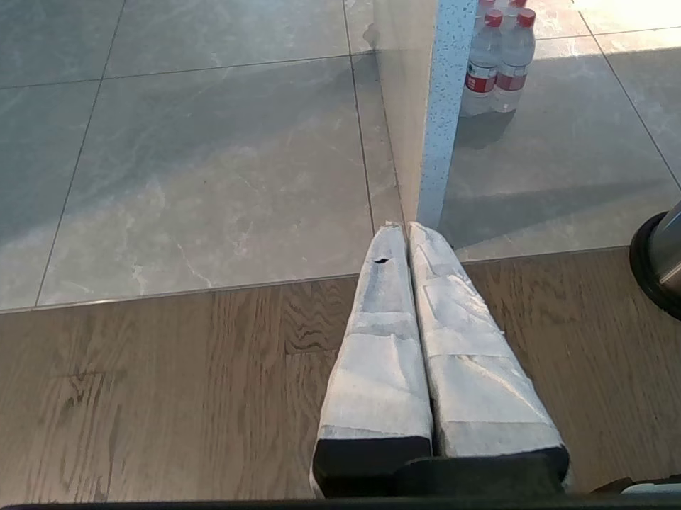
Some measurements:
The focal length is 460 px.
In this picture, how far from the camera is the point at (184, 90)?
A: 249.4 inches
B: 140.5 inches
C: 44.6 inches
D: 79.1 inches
C
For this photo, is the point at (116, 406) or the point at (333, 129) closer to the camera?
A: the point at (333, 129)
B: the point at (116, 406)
B
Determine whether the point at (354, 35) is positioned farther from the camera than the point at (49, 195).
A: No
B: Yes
B
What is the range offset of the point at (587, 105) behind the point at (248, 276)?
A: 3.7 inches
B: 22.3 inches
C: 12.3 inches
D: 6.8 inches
D
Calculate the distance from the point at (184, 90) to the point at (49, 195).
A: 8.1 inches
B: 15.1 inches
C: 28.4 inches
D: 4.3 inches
B
